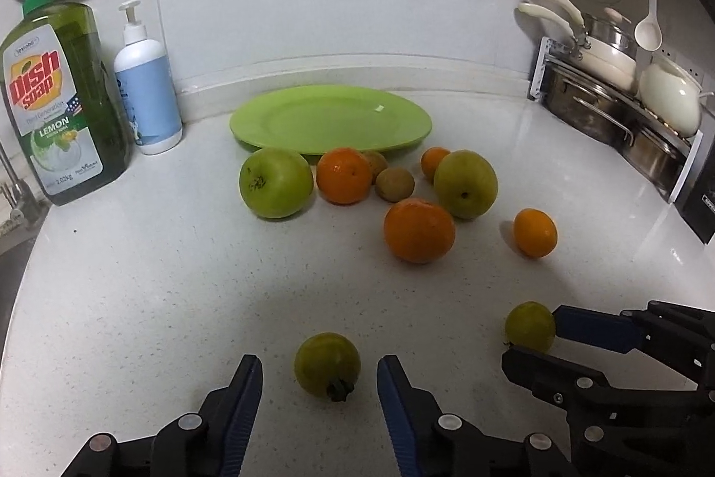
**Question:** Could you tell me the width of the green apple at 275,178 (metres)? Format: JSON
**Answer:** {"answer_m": 0.049}

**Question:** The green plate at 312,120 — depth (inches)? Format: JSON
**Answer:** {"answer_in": 12.8}

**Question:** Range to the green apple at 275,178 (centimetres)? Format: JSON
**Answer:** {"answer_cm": 18.7}

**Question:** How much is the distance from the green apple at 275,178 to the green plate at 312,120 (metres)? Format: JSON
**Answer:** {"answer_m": 0.183}

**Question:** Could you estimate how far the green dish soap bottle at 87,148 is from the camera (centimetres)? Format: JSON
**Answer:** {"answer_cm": 23.1}

